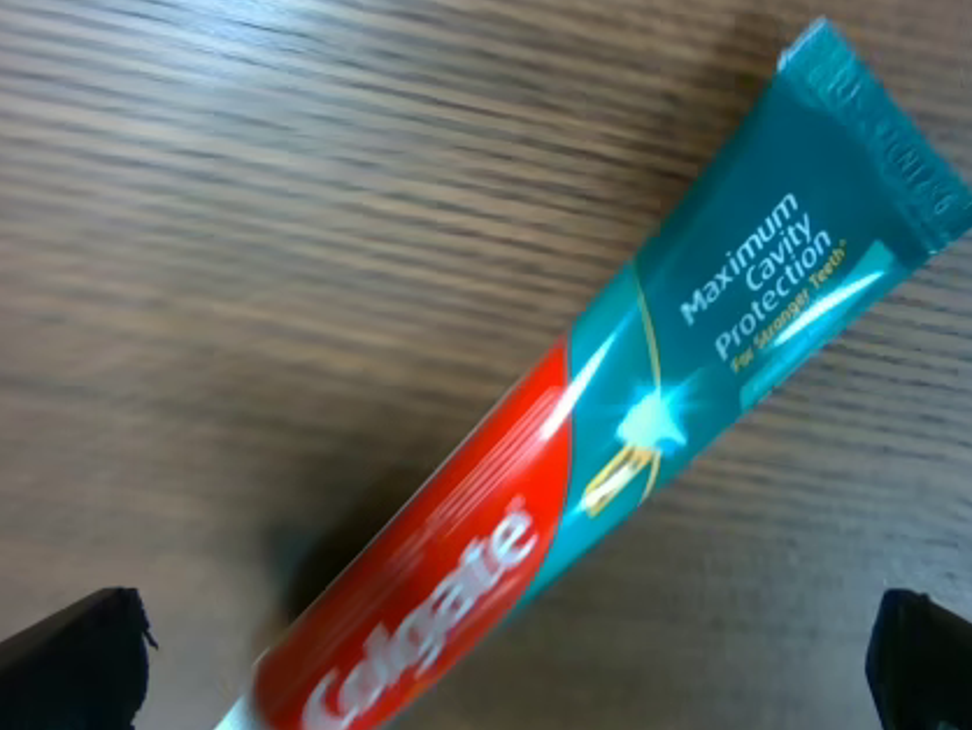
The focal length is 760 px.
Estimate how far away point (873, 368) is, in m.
0.11
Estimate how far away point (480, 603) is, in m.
0.11
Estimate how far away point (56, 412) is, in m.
0.12
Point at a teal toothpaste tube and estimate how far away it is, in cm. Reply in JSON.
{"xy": [828, 203], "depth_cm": 9.3}
